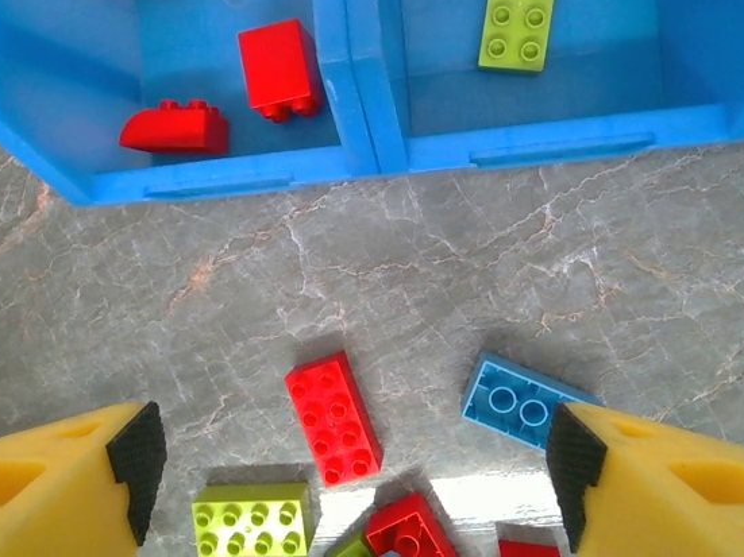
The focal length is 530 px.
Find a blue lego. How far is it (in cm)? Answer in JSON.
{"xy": [513, 401], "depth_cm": 26.1}
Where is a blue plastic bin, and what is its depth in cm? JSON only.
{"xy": [663, 54], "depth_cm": 25.6}
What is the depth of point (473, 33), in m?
0.274
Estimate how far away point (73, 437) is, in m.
0.076
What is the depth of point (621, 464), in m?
0.069
